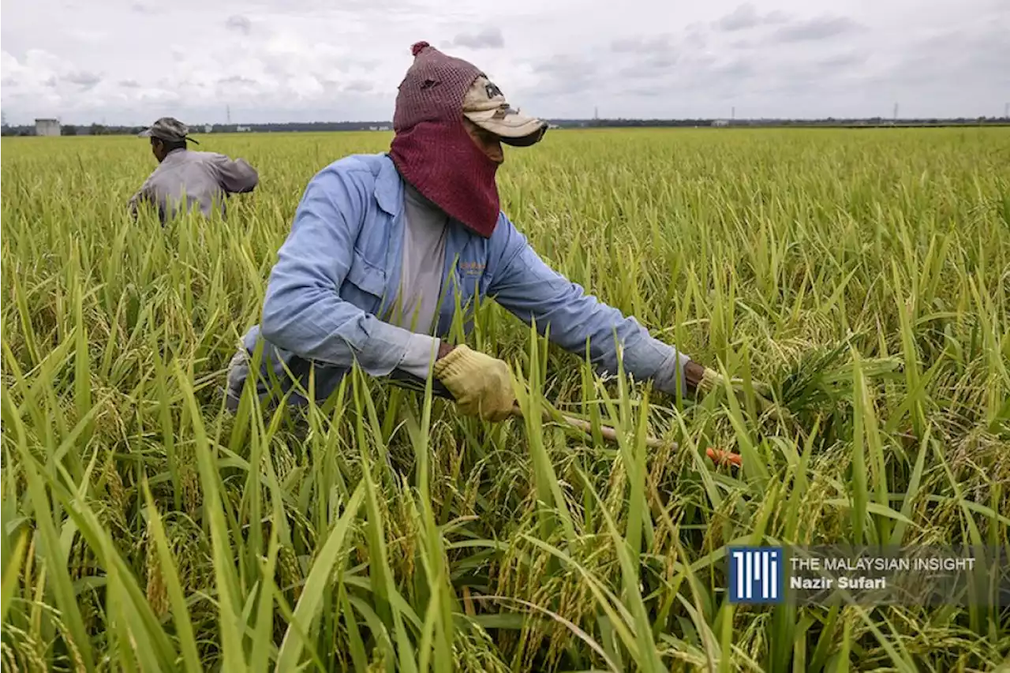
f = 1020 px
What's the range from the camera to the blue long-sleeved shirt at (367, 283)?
1.9 m from the camera.
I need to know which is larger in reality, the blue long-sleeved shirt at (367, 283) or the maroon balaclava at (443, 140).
The blue long-sleeved shirt wins.
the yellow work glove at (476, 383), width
0.1 m wide.
